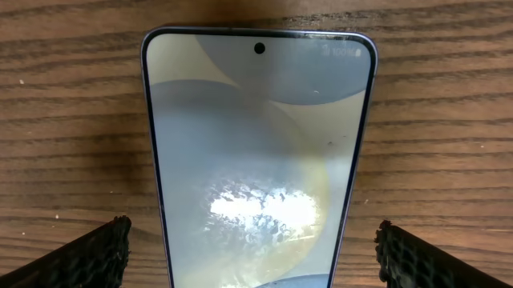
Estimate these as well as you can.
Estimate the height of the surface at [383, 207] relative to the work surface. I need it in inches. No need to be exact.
0 in
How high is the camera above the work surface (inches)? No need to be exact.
4 in
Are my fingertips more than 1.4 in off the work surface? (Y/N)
N
